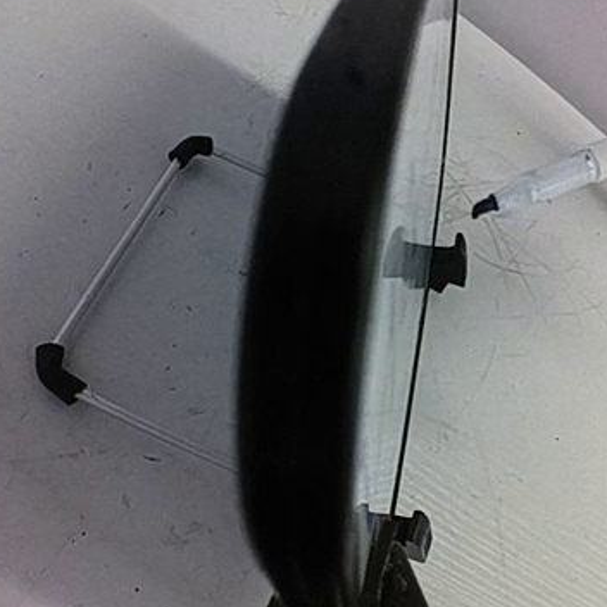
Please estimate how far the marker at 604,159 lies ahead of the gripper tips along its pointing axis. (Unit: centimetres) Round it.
8 cm.

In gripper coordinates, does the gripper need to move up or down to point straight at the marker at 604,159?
Move the gripper up.

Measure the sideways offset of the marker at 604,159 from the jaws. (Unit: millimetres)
66 mm to the right or so.

